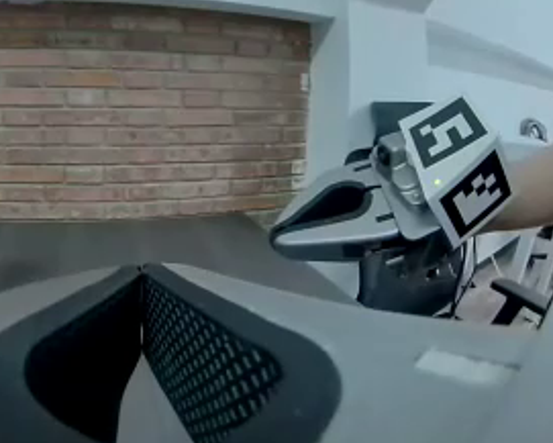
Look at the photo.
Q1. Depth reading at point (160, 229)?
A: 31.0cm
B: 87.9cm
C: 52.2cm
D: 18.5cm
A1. B

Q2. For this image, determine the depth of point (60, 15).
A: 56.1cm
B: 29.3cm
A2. A

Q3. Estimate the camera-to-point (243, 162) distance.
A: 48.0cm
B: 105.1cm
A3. B

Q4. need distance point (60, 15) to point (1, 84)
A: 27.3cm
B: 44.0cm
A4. A

